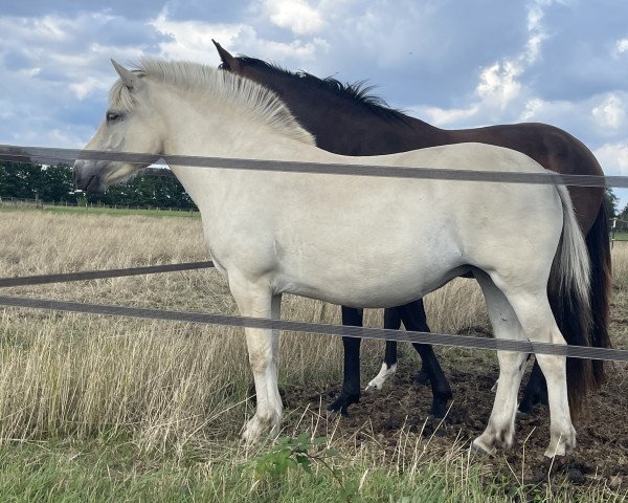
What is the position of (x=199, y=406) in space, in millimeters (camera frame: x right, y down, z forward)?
(-700, 943, 3820)

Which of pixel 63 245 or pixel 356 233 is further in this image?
pixel 63 245

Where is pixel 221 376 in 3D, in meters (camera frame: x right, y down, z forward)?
(-0.66, 0.90, 4.48)

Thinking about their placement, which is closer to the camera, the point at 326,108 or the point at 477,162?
the point at 477,162

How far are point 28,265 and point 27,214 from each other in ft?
43.4

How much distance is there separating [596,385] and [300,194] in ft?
8.50

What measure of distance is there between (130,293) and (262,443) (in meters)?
6.09

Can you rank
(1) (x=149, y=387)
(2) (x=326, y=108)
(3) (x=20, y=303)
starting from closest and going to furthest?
(3) (x=20, y=303) < (1) (x=149, y=387) < (2) (x=326, y=108)

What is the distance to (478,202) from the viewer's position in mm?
3238

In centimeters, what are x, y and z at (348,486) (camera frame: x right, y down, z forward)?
(14, 94, 250)

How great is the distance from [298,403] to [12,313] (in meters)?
4.14

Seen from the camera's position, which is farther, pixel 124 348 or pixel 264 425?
pixel 124 348

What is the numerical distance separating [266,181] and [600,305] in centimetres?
293

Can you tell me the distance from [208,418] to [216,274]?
25.2 ft

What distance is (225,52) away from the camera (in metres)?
4.97

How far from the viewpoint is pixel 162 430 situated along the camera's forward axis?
3328 mm

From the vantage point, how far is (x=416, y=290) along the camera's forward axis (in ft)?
11.1

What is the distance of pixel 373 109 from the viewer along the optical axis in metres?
4.75

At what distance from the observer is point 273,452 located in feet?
8.48

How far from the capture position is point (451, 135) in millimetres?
5070

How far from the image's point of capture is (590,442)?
12.3 feet

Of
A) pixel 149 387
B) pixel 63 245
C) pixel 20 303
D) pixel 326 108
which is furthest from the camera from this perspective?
pixel 63 245

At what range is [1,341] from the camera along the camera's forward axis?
538 centimetres
